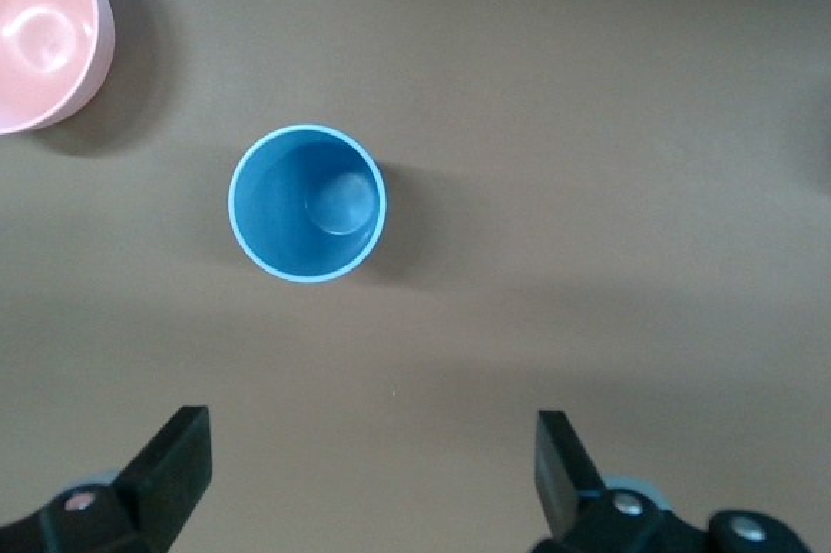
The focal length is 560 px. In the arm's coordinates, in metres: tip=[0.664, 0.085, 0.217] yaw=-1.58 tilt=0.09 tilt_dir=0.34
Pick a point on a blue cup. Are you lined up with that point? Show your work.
Blue cup: at (307, 189)
Going straight down, the gripper lands at: (406, 297)
Gap right in the picture ≈ -0.067 m
Gap up in the picture ≈ 0.075 m
Picture right, in the arm's axes = (cos(yaw), sin(yaw)) = (cos(-1.58), sin(-1.58)) = (-0.009, -1.000)
Picture up, in the arm's axes = (-sin(yaw), cos(yaw)) = (1.000, -0.009)
Move = gap right × picture right + gap up × picture up = -0.067 × (-0.009, -1.000) + 0.075 × (1.000, -0.009) = (0.076, 0.066) m
New position = tip + move = (0.664, 0.085) + (0.076, 0.066) = (0.740, 0.151) m
Length of the move = √(0.076² + 0.066²) = 0.101 m
Lined up (within 0.02 m)? 0.101 ≥ 0.02, so no
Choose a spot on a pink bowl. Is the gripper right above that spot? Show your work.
Pink bowl: at (33, 26)
Going straight down, the gripper lands at: (406, 297)
Gap right in the picture ≈ -0.247 m
Gap up in the picture ≈ 0.188 m
Picture right, in the arm's axes = (cos(yaw), sin(yaw)) = (cos(-1.58), sin(-1.58)) = (-0.009, -1.000)
Picture up, in the arm's axes = (-sin(yaw), cos(yaw)) = (1.000, -0.009)
Move = gap right × picture right + gap up × picture up = -0.247 × (-0.009, -1.000) + 0.188 × (1.000, -0.009) = (0.190, 0.245) m
New position = tip + move = (0.664, 0.085) + (0.190, 0.245) = (0.854, 0.330) m
Length of the move = √(0.190² + 0.245²) = 0.310 m
Lined up (within 0.02 m)? 0.310 ≥ 0.02, so no
